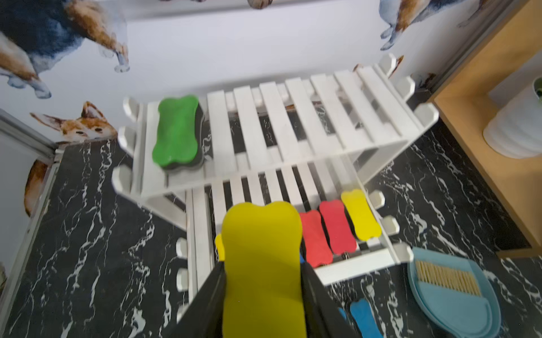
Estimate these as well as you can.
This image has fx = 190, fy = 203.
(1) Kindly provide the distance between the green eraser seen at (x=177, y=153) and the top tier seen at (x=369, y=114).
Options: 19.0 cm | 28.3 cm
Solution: 19.0 cm
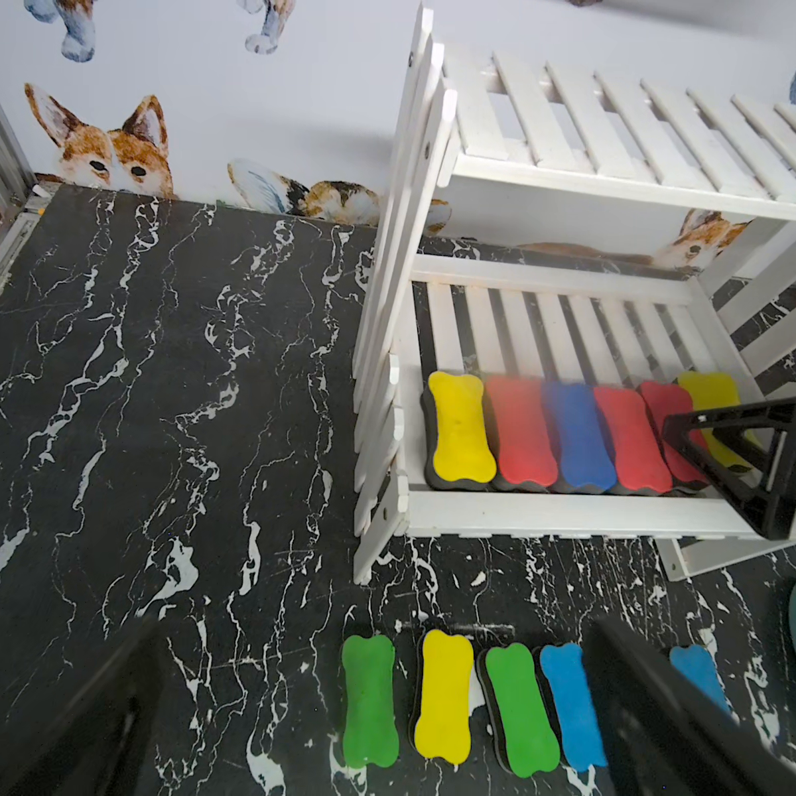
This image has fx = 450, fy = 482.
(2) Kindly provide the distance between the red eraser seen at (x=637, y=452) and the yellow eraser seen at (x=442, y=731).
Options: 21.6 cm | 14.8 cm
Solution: 21.6 cm
